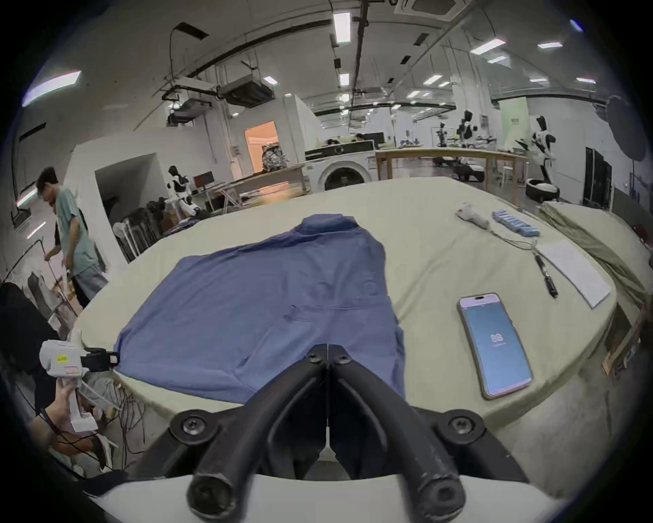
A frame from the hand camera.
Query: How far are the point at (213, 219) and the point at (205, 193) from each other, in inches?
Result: 191.2 inches
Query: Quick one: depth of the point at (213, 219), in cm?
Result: 118.7 centimetres
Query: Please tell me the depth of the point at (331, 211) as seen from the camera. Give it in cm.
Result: 72.2 centimetres
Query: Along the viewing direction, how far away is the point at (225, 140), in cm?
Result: 492.4 centimetres
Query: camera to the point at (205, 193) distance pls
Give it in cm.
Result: 478.2 centimetres
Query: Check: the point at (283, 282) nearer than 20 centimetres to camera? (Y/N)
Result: N
